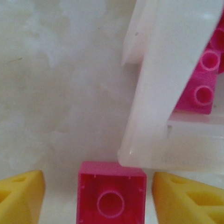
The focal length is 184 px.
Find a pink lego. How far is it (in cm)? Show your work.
Position in the image: (111, 193)
Endpoints: (78, 192), (145, 195)
Span in the image = √((145 - 78)² + (195 - 192)²) = 67 px
Actual span ≈ 3.1 cm
Distance = focal length · actual span / span in the image = 184 · 3.1 / 67 = 8.5 cm
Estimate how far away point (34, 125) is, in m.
0.11
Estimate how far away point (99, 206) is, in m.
0.09
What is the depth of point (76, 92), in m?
0.11
